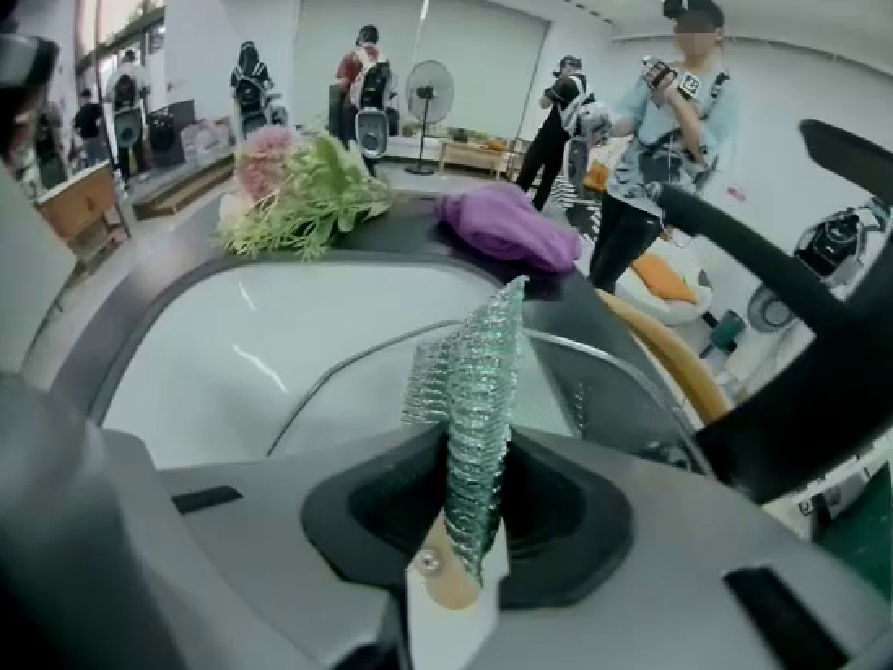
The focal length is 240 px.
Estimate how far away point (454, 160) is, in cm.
326.0
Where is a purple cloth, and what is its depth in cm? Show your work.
Position in the image: (511, 226)
Edge pixels: (459, 191), (566, 272)
Span in pixels = sqrt((566 - 459)^2 + (272 - 191)^2) = 134 px
True span ≈ 13.0 cm
Depth = focal length * true span / span in pixels = 240 * 13.0 / 134 = 23.3 cm
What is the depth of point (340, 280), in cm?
18.4
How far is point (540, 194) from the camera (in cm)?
245.3
